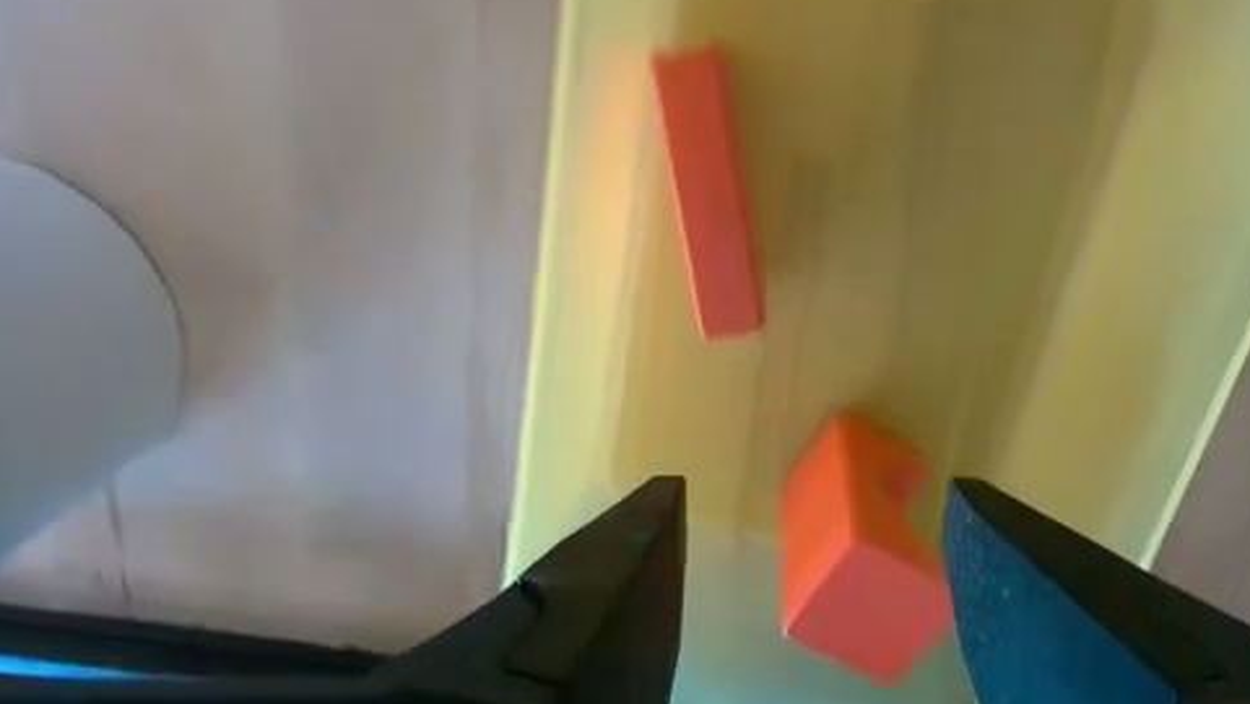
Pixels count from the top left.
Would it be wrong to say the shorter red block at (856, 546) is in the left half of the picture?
yes
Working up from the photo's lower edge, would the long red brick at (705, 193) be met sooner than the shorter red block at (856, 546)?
no
